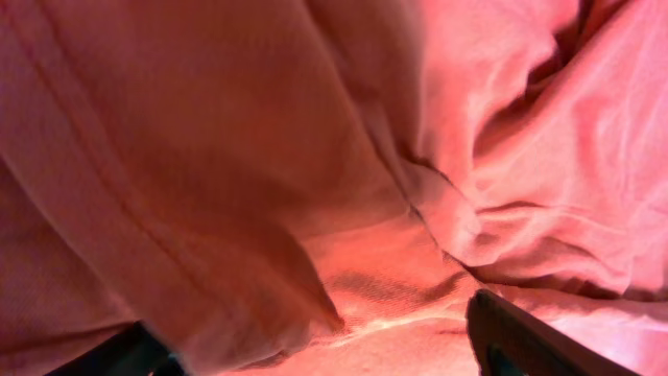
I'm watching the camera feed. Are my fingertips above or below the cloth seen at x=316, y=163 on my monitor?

below

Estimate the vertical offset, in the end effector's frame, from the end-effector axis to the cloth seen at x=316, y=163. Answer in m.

up by 0.03 m

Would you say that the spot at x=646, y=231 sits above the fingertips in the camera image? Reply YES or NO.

YES

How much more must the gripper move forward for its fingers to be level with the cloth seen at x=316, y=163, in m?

roughly 0.03 m

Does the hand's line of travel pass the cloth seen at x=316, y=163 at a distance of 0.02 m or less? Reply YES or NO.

NO

